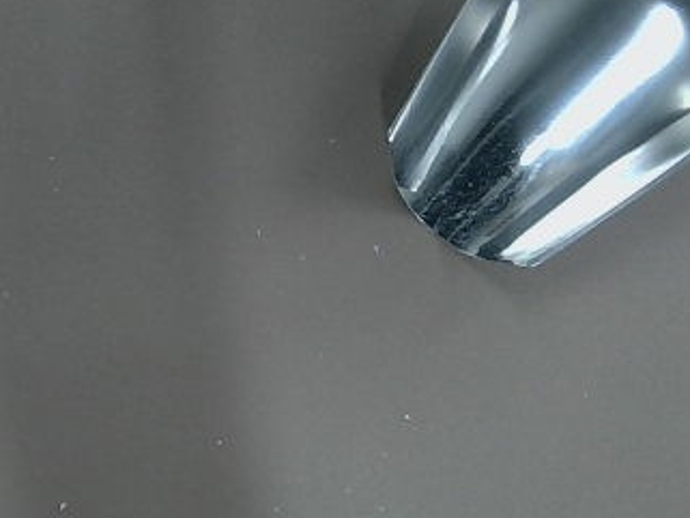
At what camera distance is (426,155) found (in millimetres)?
351

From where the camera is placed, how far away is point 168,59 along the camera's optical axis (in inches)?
14.44

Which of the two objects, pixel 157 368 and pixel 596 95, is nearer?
pixel 596 95

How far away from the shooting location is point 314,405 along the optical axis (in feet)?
1.205

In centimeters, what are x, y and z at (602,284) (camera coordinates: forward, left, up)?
(36.7, -9.3, -0.9)

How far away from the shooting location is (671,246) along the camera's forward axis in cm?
36.7

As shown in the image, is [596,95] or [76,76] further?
[76,76]

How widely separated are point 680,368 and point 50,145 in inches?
9.65

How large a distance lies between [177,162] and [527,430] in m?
0.162

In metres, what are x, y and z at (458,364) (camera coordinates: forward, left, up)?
(0.367, -0.041, -0.039)

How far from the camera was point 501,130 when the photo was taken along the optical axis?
34.7 cm

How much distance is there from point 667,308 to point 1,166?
9.87 inches

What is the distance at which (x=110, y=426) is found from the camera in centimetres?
36.7

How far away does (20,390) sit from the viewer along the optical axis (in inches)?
14.45

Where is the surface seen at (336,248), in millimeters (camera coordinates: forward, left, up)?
(367, 3, 4)

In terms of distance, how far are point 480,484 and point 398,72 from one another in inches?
6.07

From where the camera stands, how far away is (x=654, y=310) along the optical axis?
367mm

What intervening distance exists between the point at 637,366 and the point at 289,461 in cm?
13.1

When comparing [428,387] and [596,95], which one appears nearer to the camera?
[596,95]

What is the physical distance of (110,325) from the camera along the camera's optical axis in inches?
14.45
